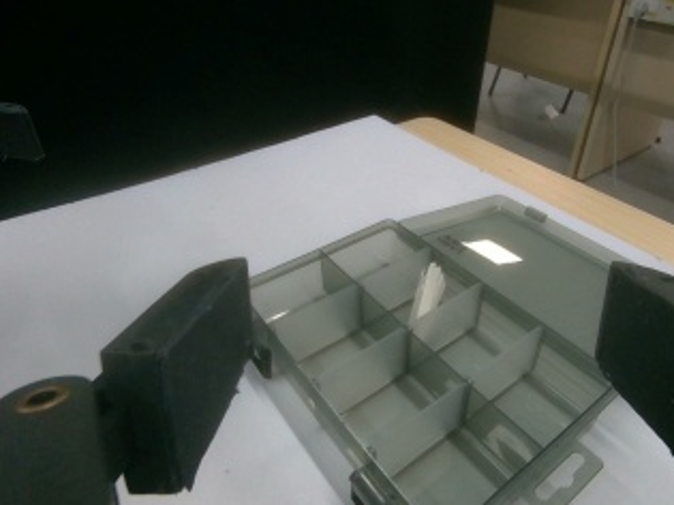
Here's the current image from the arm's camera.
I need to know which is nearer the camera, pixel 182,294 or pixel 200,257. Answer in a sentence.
That's pixel 182,294.
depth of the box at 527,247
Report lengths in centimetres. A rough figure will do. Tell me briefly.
38 centimetres from the camera.
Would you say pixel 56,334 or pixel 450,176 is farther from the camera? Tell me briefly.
Probably pixel 450,176.
